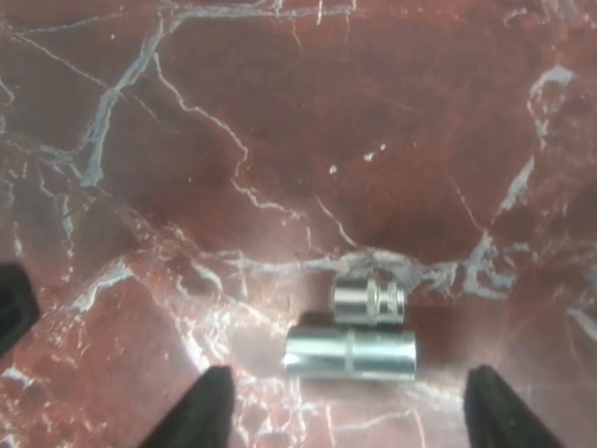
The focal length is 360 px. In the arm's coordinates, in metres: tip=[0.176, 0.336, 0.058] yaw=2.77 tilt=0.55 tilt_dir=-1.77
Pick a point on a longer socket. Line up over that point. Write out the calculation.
Longer socket: at (350, 353)
Going straight down, the gripper lands at: (359, 335)
Gap right in the picture ≈ -0.003 m
Gap up in the picture ≈ -0.006 m
Picture right, in the arm's axes = (cos(yaw), sin(yaw)) = (cos(2.77), sin(2.77)) = (-0.932, 0.363)
Picture up, in the arm's axes = (-sin(yaw), cos(yaw)) = (-0.363, -0.932)
Move = gap right × picture right + gap up × picture up = -0.003 × (-0.932, 0.363) + (-0.006) × (-0.363, -0.932) = (0.005, 0.005) m
Goal = tip + move = (0.176, 0.336) + (0.005, 0.005) = (0.181, 0.341) m
Length of the move = √(0.005² + 0.005²) = 0.007 m
Lined up already (within 0.02 m)? 0.007 < 0.02, so yes
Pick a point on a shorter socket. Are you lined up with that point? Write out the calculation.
Shorter socket: at (370, 301)
Going straight down, the gripper lands at: (359, 335)
Gap right in the picture ≈ 0.004 m
Gap up in the picture ≈ 0.011 m
Picture right, in the arm's axes = (cos(yaw), sin(yaw)) = (cos(2.77), sin(2.77)) = (-0.932, 0.363)
Picture up, in the arm's axes = (-sin(yaw), cos(yaw)) = (-0.363, -0.932)
Move = gap right × picture right + gap up × picture up = 0.004 × (-0.932, 0.363) + 0.011 × (-0.363, -0.932) = (-0.008, -0.009) m
Goal = tip + move = (0.176, 0.336) + (-0.008, -0.009) = (0.168, 0.327) m
Length of the move = √((-0.008)² + (-0.009)²) = 0.012 m
Lined up (within 0.02 m)? 0.012 < 0.02, so yes
